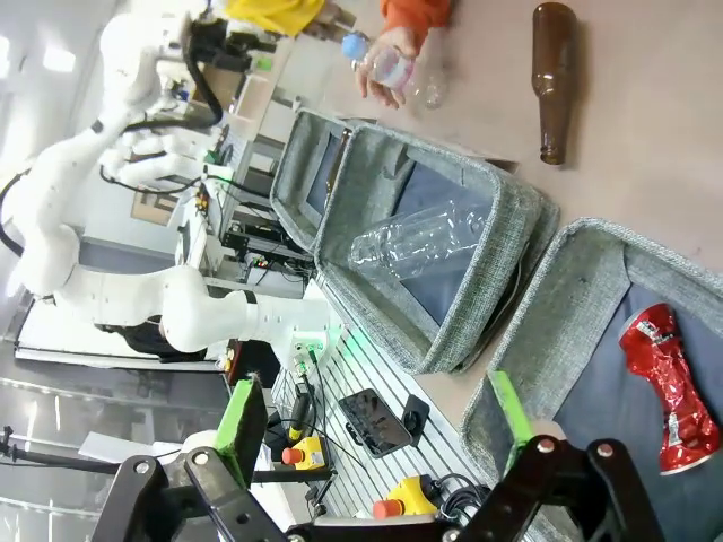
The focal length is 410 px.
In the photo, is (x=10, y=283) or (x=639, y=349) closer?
(x=639, y=349)

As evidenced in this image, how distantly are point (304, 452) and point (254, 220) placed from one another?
187.7cm

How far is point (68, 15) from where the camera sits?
2340mm

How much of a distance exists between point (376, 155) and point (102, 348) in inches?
143.59

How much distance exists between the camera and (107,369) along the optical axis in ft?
10.234

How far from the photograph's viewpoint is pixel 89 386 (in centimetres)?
293.4

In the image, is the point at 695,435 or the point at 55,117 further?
the point at 55,117

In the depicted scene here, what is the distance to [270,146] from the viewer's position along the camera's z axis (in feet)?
9.662

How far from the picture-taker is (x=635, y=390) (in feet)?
0.910

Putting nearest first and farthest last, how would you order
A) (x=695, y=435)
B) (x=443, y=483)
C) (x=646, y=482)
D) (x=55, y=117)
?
1. (x=695, y=435)
2. (x=646, y=482)
3. (x=443, y=483)
4. (x=55, y=117)

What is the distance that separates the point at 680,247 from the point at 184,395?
3.781 m

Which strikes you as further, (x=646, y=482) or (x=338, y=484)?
(x=338, y=484)

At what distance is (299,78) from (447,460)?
2.593 metres

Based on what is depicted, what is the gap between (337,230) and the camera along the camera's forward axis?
605mm

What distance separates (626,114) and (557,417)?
0.299 m

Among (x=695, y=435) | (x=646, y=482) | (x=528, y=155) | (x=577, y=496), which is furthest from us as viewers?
(x=528, y=155)

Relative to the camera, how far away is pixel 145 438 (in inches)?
115.08

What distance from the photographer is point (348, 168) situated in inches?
22.45

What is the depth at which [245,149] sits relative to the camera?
2.135 meters

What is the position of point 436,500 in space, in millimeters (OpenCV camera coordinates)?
(123, 365, 601)

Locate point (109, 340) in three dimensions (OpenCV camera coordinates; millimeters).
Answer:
(-2348, 570, 3276)

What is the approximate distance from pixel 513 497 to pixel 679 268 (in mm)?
214

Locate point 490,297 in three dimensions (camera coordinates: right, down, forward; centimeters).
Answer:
(12.3, 1.8, 37.8)
